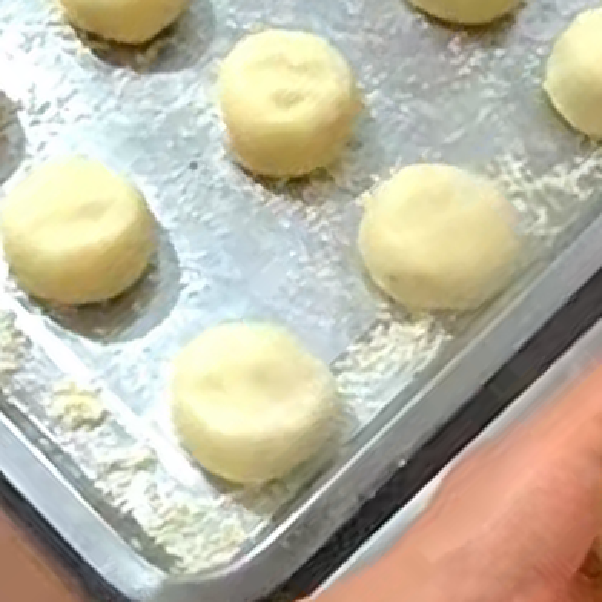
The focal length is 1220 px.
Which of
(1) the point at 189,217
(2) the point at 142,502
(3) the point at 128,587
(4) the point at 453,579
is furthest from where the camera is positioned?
(1) the point at 189,217

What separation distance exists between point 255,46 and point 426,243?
100 millimetres

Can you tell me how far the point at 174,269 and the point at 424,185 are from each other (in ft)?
0.312

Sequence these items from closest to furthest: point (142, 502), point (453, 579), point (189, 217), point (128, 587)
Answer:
1. point (453, 579)
2. point (128, 587)
3. point (142, 502)
4. point (189, 217)

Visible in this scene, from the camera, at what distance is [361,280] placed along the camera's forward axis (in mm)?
442

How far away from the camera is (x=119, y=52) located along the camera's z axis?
1.592 feet

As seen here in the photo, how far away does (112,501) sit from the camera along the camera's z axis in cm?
40.1

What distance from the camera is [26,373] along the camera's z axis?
1.382 ft

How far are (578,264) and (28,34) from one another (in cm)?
23.5

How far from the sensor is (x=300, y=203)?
0.457 meters

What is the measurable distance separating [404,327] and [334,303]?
0.027 m

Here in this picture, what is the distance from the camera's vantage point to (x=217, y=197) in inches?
18.09

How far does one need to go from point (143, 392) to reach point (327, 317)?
71 millimetres

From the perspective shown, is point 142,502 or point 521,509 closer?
point 521,509

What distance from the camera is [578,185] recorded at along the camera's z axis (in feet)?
1.522

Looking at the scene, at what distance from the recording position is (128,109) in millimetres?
478

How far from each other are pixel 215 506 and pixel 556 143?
7.59 inches

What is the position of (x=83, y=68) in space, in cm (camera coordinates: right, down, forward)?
(-8.4, -8.9, 48.4)

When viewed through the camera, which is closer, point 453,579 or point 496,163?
point 453,579

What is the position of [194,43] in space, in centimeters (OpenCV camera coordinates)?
(-4.2, -10.1, 49.4)

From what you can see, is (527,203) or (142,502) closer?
(142,502)

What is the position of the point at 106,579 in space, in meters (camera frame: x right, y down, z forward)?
(-0.057, 0.081, 0.351)

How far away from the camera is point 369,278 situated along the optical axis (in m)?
0.440
